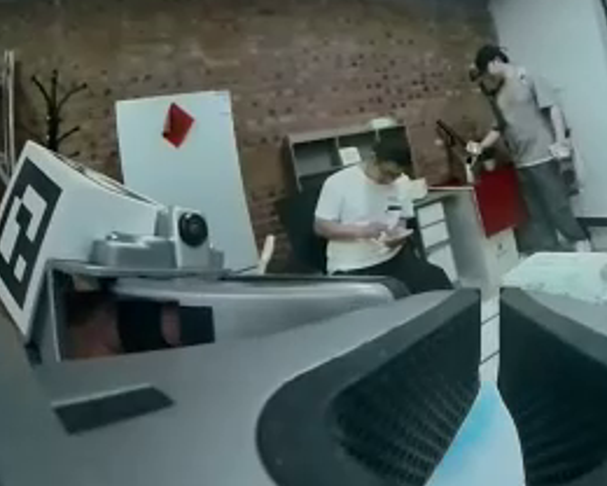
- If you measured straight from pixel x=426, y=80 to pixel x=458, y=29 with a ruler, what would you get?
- 69.0 cm.
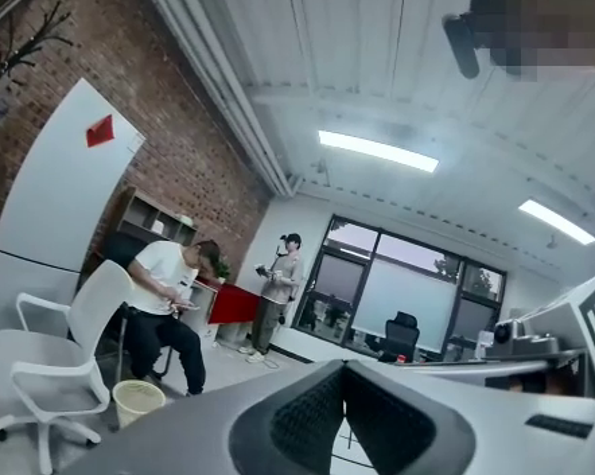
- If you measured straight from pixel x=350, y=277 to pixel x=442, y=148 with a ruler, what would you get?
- 237.1 cm.
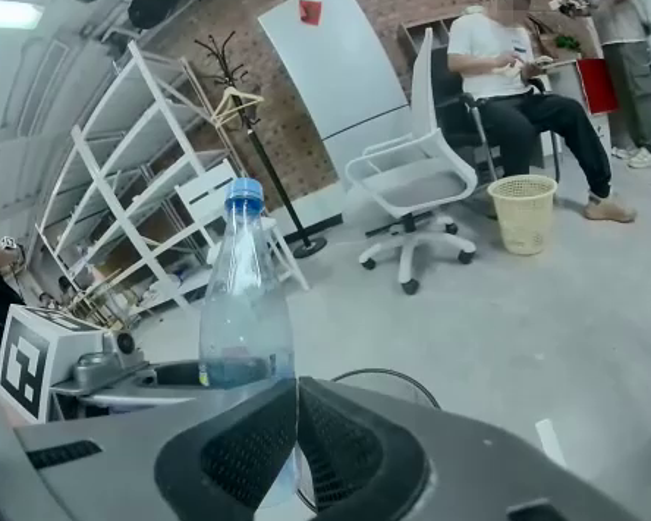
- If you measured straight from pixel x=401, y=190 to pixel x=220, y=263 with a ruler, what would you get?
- 72.3 cm.
